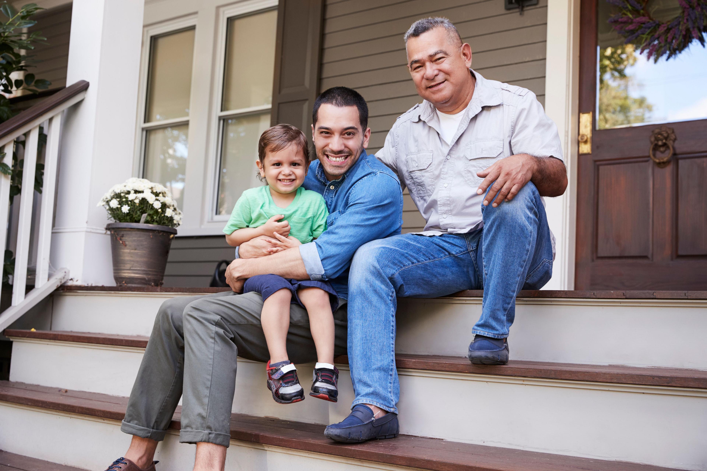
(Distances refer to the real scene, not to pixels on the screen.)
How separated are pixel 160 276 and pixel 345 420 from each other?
1808 millimetres

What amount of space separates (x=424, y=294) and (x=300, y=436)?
1.89 ft

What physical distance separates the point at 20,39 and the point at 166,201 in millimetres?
1169

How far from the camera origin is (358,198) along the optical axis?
1.84 m

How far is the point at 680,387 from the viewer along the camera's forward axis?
141 cm

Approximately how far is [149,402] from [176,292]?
827 mm

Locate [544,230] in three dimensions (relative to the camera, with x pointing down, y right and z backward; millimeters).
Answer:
(-16, 571, -1739)

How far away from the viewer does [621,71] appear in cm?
314

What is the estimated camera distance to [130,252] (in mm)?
2887

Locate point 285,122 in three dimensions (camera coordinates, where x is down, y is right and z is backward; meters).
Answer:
(-0.82, -0.49, -4.21)

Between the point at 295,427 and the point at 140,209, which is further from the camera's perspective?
the point at 140,209

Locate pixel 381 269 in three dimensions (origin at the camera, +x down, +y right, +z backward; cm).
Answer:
(10, 8, -169)

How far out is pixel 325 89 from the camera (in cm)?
414

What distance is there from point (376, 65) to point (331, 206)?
6.71 ft

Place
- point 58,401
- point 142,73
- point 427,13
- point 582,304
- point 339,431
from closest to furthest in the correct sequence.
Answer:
1. point 339,431
2. point 582,304
3. point 58,401
4. point 427,13
5. point 142,73

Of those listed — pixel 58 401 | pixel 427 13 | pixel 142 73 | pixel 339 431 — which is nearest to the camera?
pixel 339 431

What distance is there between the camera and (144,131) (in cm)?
522

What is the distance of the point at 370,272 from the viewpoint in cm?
167

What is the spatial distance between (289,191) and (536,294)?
881 millimetres

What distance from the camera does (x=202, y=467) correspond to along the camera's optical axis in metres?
1.54

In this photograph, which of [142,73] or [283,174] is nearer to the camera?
[283,174]

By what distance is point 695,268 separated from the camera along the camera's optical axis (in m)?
2.81

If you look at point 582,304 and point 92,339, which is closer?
point 582,304
